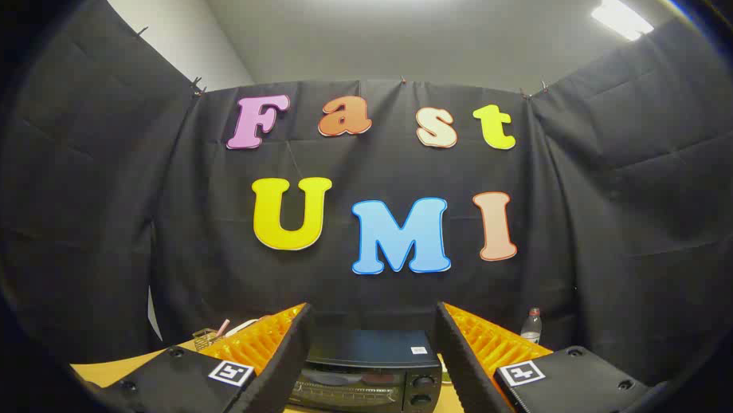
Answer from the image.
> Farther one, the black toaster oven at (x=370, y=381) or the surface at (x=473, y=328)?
black toaster oven at (x=370, y=381)
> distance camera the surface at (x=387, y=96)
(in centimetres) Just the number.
115.7
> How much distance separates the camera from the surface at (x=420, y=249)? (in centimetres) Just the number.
90.9
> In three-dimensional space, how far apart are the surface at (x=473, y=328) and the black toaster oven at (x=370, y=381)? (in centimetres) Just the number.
38.5
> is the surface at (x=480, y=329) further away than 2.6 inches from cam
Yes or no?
yes
